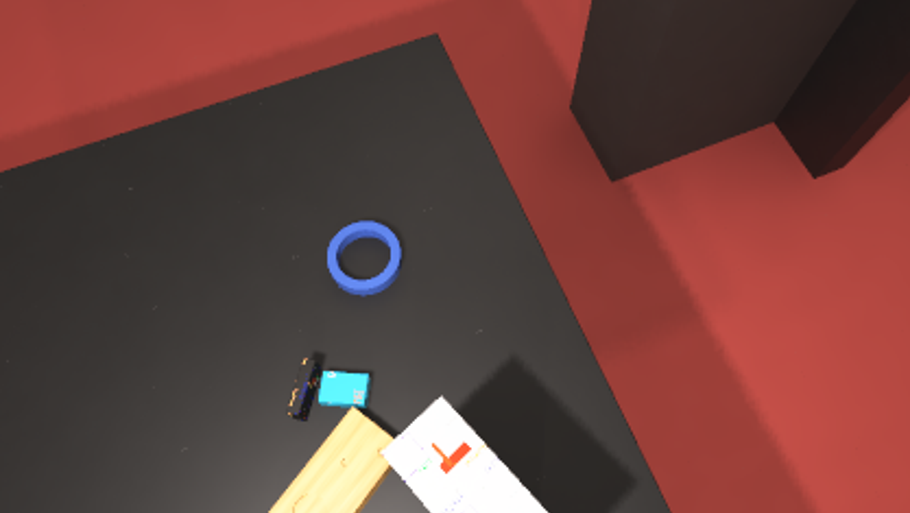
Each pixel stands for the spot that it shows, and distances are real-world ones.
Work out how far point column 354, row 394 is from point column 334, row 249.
0.202 m
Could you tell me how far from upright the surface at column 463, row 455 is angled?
90°
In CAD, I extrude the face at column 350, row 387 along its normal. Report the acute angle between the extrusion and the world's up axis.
0°
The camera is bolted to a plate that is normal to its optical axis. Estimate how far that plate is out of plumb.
67°
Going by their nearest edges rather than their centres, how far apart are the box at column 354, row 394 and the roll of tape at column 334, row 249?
0.113 m
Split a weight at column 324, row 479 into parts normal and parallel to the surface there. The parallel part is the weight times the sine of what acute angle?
0°
